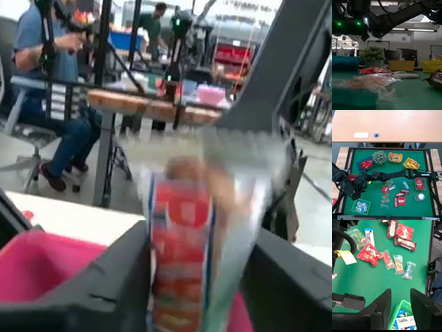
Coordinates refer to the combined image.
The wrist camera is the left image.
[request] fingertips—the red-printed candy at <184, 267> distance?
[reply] 2.4 centimeters.
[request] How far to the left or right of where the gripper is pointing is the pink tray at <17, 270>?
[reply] Left 11.5 centimeters.
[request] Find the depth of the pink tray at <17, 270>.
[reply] 24.5 centimeters.
